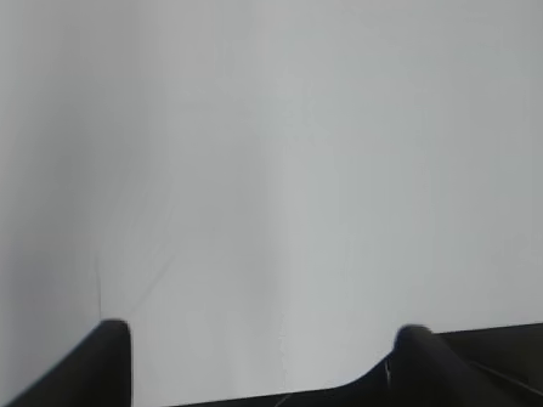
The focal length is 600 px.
- Report the depth value at the surface at <16, 41>. (Unit: inches)
- Approximately 14.4 in.
- What depth does the camera see the surface at <289, 61> at? (Unit: inches)
- Approximately 15.0 in.
- What's the 3D distance the surface at <509, 301> to the surface at <207, 286>? (Unit: inches)
- Approximately 7.3 in.
- the surface at <509, 301> further than 30 in from cam
- No.
- Checking: how far is the surface at <375, 272> from my camera right now? (Unit: inches)
- Approximately 14.6 in.
